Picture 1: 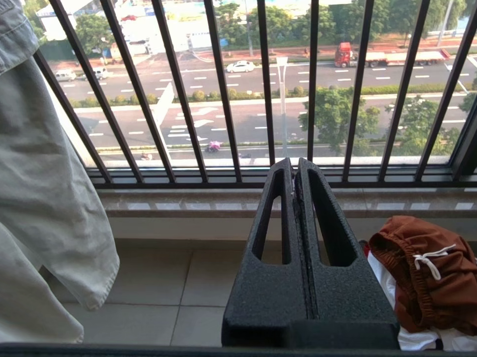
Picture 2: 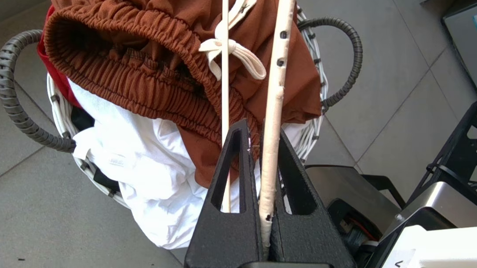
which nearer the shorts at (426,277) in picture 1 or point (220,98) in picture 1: The shorts at (426,277) in picture 1.
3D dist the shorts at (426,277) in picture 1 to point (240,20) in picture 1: 77.8 cm.
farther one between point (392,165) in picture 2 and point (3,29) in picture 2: Point (392,165) in picture 2.
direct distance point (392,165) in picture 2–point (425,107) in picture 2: 32.4 cm.
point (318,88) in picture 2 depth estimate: 37.5 cm.
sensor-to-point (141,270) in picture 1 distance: 136.3 cm.
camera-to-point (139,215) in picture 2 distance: 30.7 cm.
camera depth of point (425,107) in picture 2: 118.5 cm.
